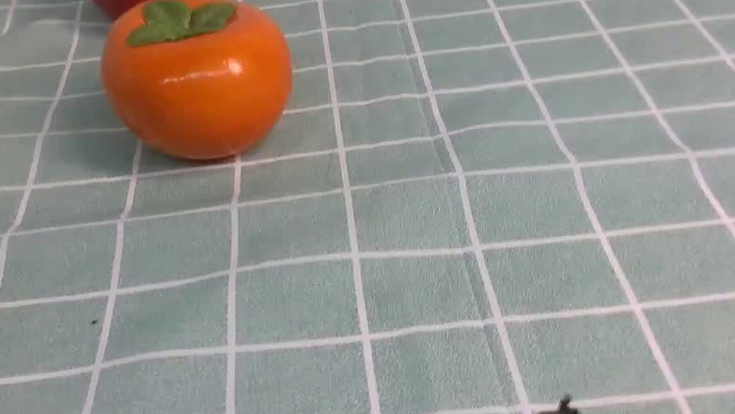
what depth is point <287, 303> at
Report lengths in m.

It's about 0.257 meters away.

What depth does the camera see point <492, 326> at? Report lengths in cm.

Roughly 24.4 centimeters from the viewpoint.

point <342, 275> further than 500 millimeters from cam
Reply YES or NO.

NO

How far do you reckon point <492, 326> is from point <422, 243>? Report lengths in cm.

Straight line: 4.5 centimeters.

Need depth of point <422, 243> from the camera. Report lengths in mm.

About 278 millimeters.

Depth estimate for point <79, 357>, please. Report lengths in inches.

It's about 9.6 inches away.

